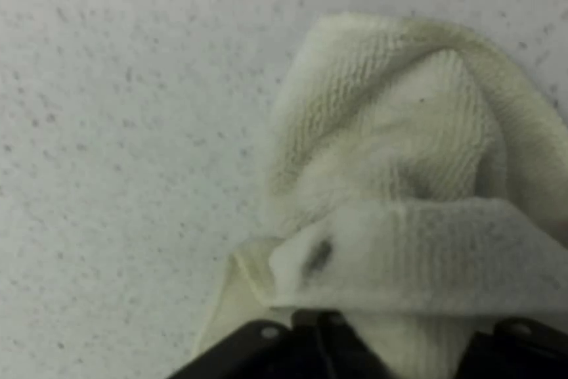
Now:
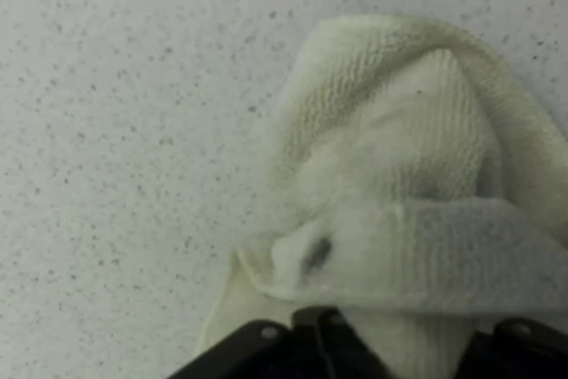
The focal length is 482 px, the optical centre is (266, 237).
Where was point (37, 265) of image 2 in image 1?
out of view
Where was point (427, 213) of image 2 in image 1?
moved
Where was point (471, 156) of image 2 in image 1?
moved
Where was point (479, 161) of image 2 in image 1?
moved
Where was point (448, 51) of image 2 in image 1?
moved
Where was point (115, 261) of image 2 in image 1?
[52, 119]
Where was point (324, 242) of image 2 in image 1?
moved
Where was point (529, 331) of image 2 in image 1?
on the gripper
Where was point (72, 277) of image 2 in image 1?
[7, 150]
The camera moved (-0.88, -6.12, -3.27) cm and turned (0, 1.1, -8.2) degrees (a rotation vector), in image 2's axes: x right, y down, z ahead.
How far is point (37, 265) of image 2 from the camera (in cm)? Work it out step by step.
Same point in image 1: out of view, so can't triangulate
Depth ≈ 20.3 cm
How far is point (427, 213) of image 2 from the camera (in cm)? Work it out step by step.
Same point in image 1: it moved, so can't triangulate
Depth ≈ 12.2 cm
